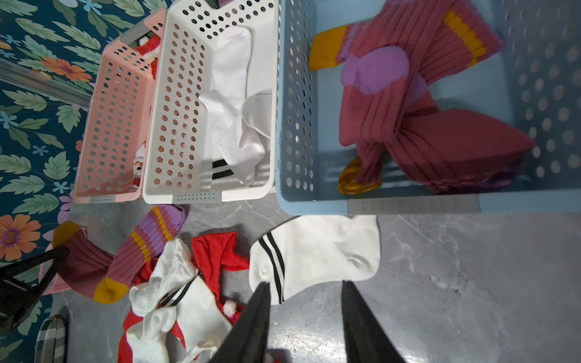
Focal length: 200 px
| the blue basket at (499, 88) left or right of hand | right |
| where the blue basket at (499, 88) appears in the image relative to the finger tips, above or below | above |
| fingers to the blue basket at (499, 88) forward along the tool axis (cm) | 14.8 |
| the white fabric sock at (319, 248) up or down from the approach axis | down |
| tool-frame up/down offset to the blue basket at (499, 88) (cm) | up 7.1 |
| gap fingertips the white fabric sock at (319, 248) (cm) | 15.4 |
